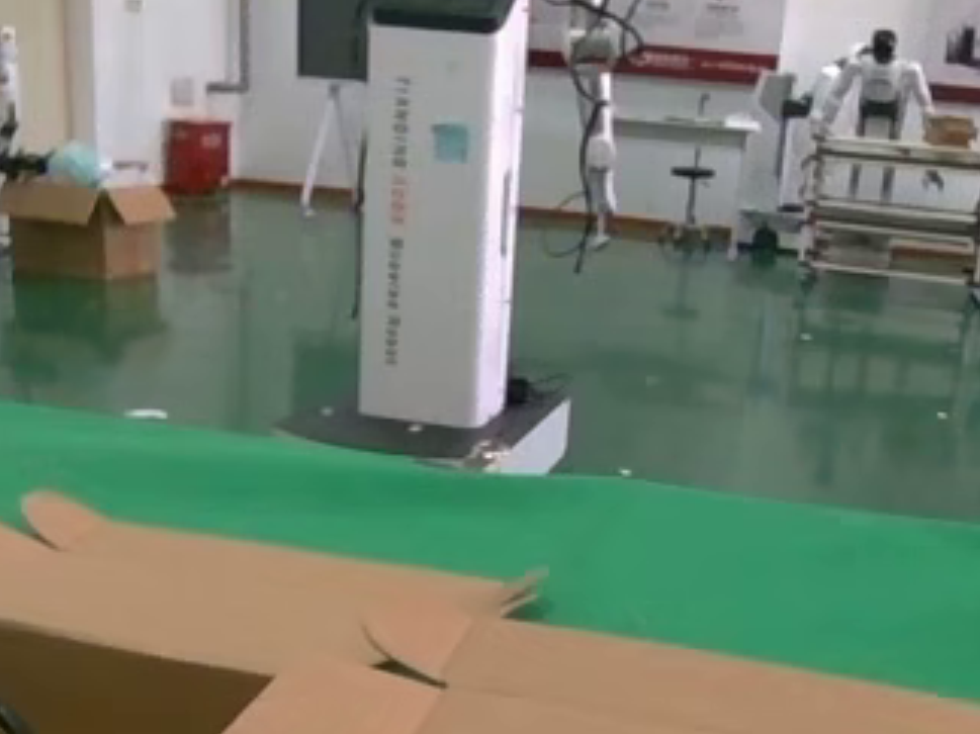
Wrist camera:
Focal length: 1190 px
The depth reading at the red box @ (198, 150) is 267 in.
